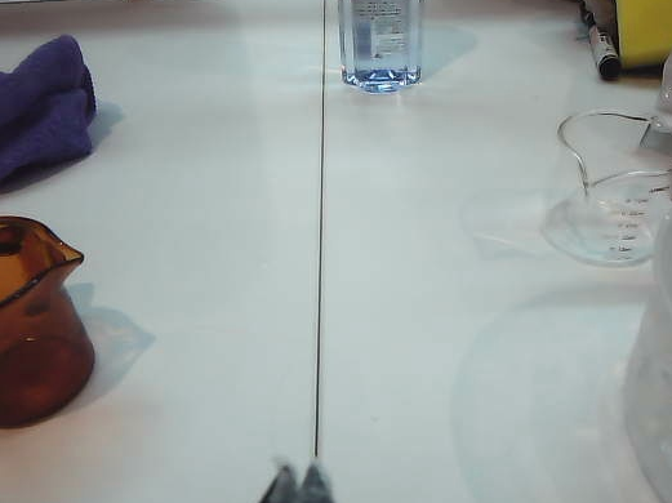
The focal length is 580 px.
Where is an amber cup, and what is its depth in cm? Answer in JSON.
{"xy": [9, 321], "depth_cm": 19.8}
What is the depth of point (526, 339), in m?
0.252
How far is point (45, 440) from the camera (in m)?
0.223
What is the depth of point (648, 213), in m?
0.273
